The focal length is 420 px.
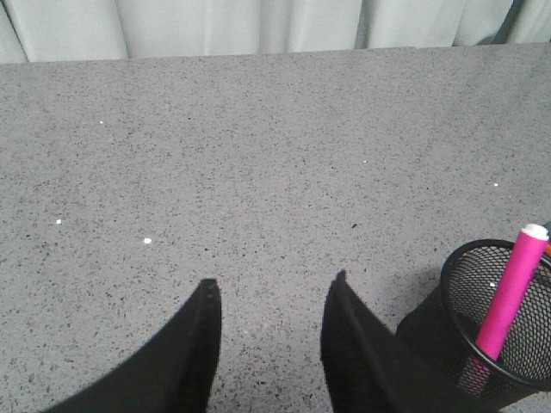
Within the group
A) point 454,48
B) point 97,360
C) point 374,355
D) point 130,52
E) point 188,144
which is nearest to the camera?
point 374,355

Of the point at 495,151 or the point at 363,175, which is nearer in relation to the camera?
the point at 363,175

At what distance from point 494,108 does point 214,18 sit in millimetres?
353

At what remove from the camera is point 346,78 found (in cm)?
52.6

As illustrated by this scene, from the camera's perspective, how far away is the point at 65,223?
13.68 inches

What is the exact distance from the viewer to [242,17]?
49.2 cm

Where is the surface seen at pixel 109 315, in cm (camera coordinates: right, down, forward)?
(-11.9, 9.0, 30.5)

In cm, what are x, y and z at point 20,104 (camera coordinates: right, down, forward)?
(-25.3, -8.4, 42.4)

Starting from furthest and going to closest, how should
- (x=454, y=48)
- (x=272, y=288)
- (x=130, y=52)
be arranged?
1. (x=454, y=48)
2. (x=130, y=52)
3. (x=272, y=288)

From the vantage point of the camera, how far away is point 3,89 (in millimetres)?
435

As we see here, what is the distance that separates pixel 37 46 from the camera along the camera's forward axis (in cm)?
45.3

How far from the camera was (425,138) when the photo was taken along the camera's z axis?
47.4cm

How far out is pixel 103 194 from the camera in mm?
370

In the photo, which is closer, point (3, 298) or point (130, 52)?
point (3, 298)

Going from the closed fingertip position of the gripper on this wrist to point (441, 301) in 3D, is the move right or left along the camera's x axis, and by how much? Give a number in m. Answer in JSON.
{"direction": "right", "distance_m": 0.095}

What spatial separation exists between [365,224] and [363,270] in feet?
0.16

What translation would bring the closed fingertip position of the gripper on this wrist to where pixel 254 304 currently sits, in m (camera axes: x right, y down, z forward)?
(-0.016, 0.055, 0.208)

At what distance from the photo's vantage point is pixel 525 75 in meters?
0.58

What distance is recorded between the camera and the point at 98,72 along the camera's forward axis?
47.0 centimetres

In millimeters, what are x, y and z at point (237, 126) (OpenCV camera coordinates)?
(-41, -66, 446)

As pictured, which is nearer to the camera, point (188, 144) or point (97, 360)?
point (97, 360)

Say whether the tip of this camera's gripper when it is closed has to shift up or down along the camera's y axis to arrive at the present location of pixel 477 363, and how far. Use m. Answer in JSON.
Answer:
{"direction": "down", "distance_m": 0.061}

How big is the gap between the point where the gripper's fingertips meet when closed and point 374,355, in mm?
39

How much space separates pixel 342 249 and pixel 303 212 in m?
0.05

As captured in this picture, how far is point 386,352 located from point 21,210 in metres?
0.35

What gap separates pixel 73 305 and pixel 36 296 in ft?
0.09

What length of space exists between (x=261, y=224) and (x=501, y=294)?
189mm
